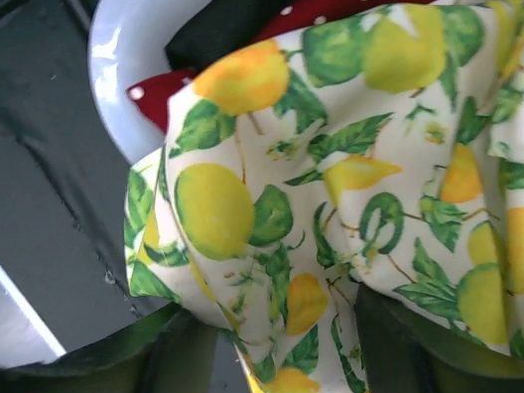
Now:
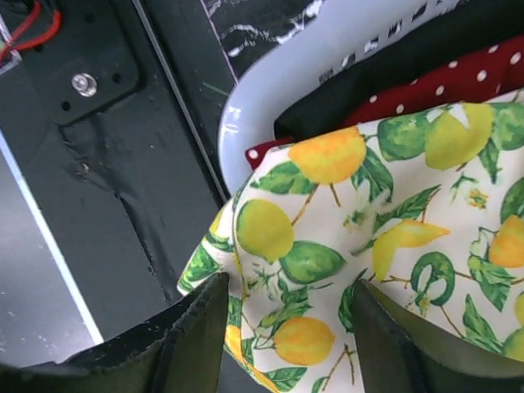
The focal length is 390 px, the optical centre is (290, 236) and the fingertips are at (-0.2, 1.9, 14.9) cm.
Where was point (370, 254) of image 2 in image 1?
[314, 196]
